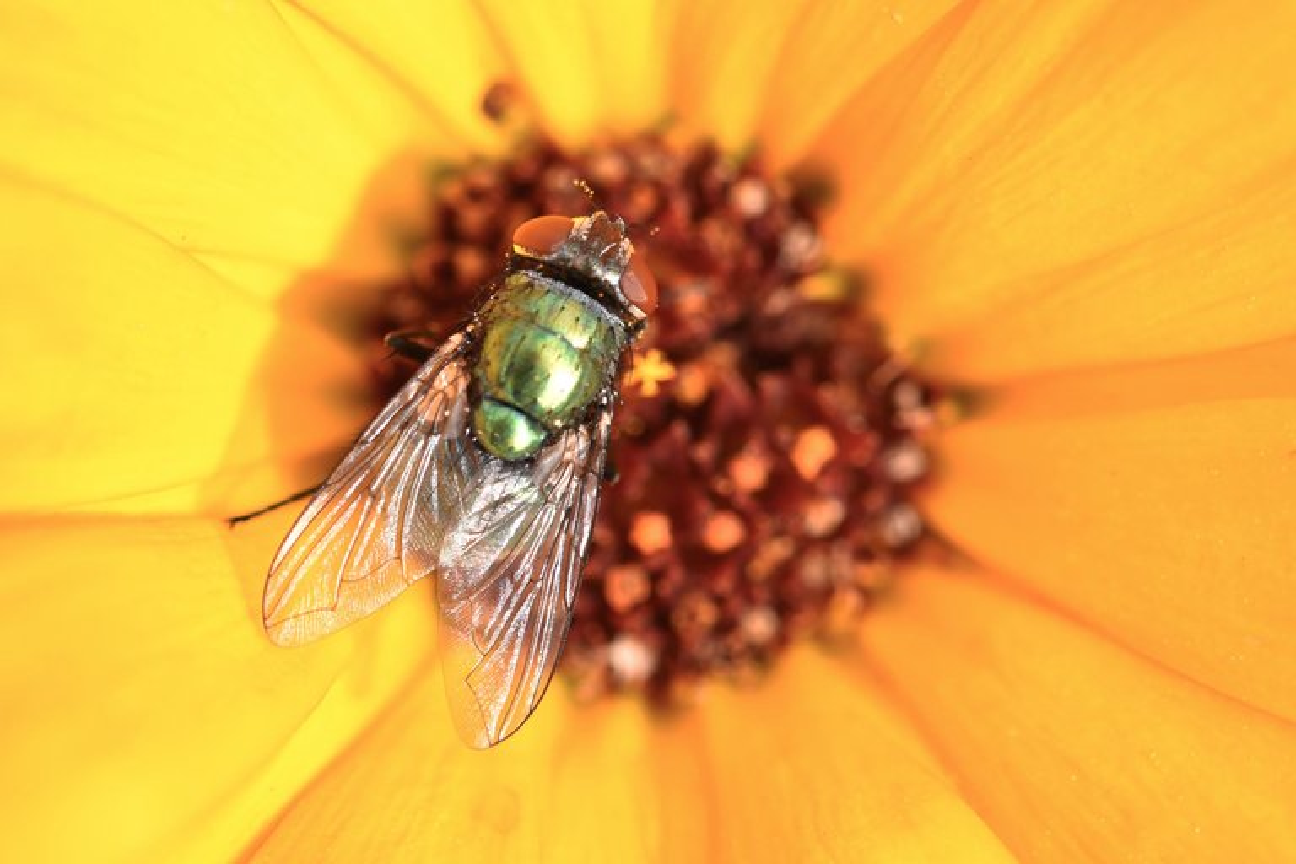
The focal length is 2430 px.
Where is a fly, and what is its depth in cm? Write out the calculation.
Location: (485, 475)
Endpoints: (459, 733), (606, 216)
Apparent size = sqrt((606 - 459)**2 + (733 - 216)**2) = 537 px
True size ~ 1.1 cm
Distance from the camera = focal length * true size / apparent size = 2430 * 1.1 / 537 = 5.0 cm
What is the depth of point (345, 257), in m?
0.050
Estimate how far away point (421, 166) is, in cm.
5.1
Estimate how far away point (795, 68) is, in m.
0.048
